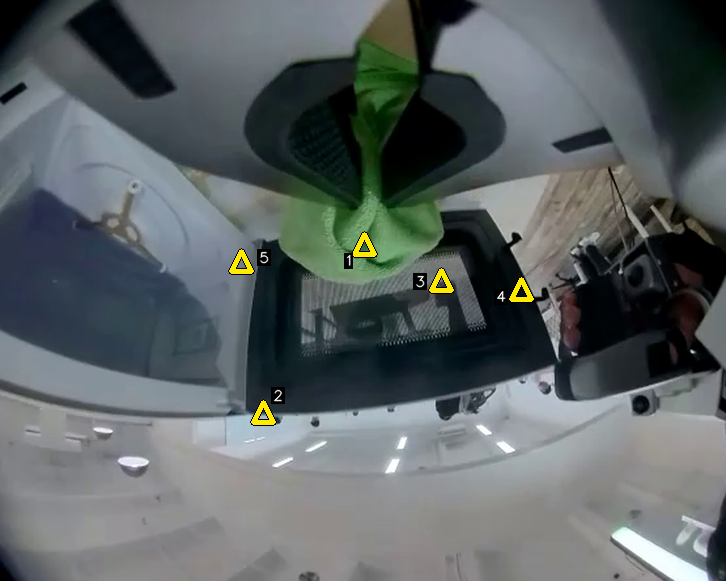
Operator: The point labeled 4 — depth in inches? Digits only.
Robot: 7.7
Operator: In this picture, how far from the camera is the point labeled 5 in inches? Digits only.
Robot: 9.8
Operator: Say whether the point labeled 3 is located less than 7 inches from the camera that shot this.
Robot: Nope
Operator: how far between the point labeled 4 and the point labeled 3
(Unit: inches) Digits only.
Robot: 3.9
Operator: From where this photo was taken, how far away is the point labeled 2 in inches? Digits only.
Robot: 6.7
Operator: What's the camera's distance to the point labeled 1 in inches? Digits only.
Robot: 4.6
